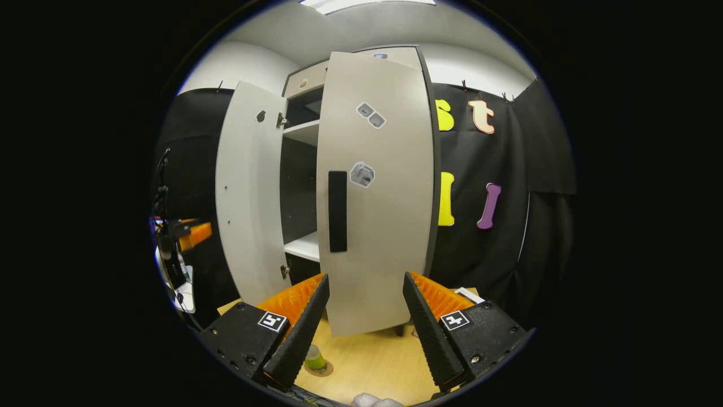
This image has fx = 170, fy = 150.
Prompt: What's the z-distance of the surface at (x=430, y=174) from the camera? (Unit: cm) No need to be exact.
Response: 35 cm

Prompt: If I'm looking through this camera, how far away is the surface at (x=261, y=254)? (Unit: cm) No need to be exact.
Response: 44 cm

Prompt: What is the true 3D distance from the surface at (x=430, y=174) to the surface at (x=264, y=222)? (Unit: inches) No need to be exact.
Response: 19 in

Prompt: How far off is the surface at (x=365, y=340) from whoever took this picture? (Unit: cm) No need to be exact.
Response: 47 cm

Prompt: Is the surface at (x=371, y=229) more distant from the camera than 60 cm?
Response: no

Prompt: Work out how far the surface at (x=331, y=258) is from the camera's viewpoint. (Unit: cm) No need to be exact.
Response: 31 cm

